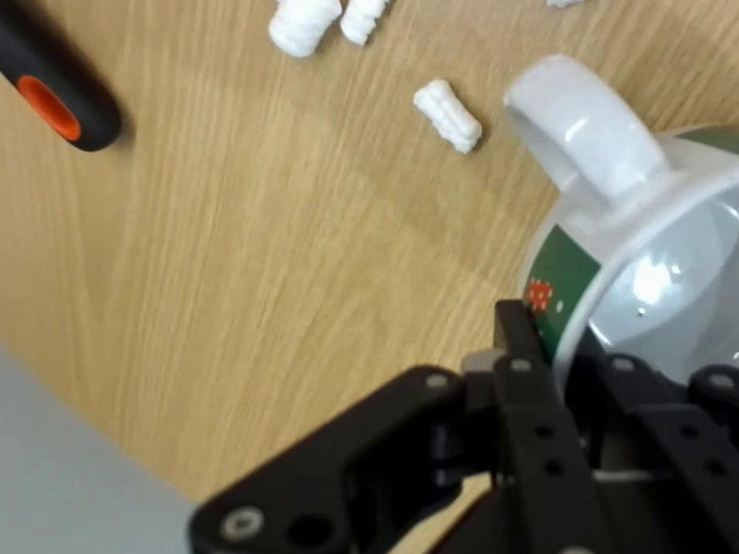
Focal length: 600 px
If I'm looking through this camera, how far away is the surface at (179, 333) (cm)?

41.4cm

Give the depth of the surface at (216, 332) relative to the camera. I need it in cm.

39.2cm

Is it the surface at (246, 377) or the surface at (234, 58) that's farther from the camera?

the surface at (246, 377)

What's the camera depth reading for the surface at (363, 174) (cm)?

27.8cm

Along the optical axis, what's the offset from the surface at (181, 136) to the surface at (274, 443) (cm)?

9.3cm

So how far is the surface at (181, 136) from the surface at (274, 443) (cm)?

21.3cm

Now find how far the surface at (179, 333) is from the surface at (234, 58). I need it in cm.

20.2cm

